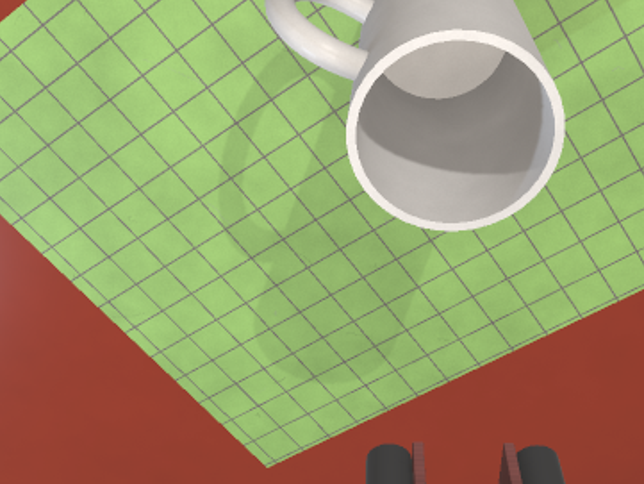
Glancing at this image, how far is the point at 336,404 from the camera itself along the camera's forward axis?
1.457ft

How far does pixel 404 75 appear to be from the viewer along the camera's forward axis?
33.2 cm

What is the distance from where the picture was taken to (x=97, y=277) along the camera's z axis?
0.41m

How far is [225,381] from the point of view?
1.449ft

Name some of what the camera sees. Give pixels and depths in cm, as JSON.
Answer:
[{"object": "mug", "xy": [437, 100], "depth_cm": 33.4}]

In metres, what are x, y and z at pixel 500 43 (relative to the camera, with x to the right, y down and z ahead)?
(0.050, -0.056, 0.211)

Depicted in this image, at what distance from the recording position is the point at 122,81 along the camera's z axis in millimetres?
350

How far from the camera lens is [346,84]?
0.34 metres

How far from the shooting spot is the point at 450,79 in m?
0.33

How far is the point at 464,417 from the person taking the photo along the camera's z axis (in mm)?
442
